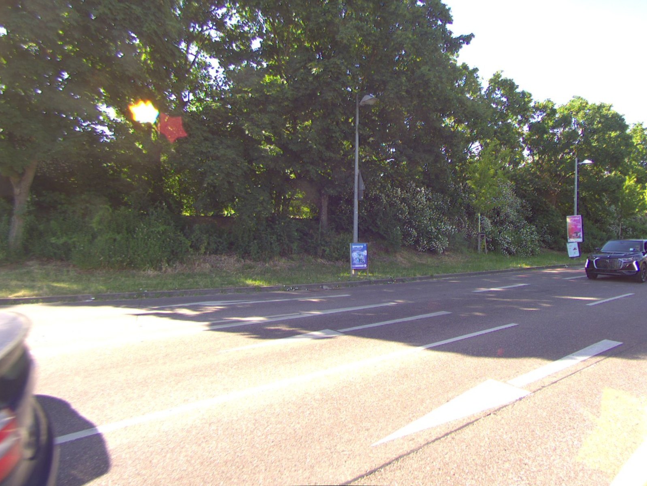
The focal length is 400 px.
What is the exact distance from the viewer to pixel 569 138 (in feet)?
88.7

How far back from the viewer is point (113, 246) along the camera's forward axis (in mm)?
12776

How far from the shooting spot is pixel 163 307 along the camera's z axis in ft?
28.4

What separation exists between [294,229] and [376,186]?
5.66 m

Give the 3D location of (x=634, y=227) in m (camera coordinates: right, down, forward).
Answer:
(31.71, -1.57, 39.78)

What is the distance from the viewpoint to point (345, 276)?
13.5 m

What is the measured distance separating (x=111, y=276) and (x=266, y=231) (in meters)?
5.68

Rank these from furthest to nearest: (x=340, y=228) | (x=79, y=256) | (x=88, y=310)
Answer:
(x=340, y=228) → (x=79, y=256) → (x=88, y=310)

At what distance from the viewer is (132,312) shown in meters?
8.10

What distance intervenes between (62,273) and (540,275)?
645 inches

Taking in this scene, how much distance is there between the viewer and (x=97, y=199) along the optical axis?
13.7m

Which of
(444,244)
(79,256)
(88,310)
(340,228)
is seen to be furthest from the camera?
(444,244)

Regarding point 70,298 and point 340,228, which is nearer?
point 70,298

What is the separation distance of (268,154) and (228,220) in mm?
4969

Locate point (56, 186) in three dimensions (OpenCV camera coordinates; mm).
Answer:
(-10149, -2090, 15673)

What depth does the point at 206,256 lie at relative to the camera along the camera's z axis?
47.4 feet

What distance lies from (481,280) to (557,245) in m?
19.3

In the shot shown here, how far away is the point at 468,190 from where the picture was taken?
85.3ft

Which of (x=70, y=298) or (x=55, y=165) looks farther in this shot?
(x=55, y=165)

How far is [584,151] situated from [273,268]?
25.4 meters

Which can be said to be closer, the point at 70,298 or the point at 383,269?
the point at 70,298

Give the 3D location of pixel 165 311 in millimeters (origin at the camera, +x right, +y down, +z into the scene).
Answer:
(-3185, 1327, 8285)

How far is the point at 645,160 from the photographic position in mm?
48198
